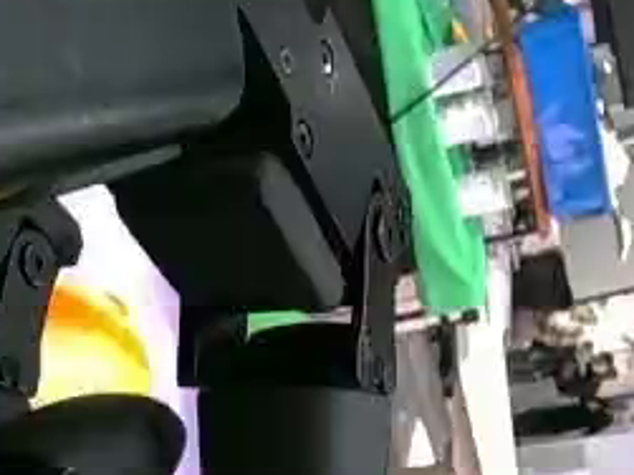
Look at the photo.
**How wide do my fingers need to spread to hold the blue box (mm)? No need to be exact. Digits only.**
70

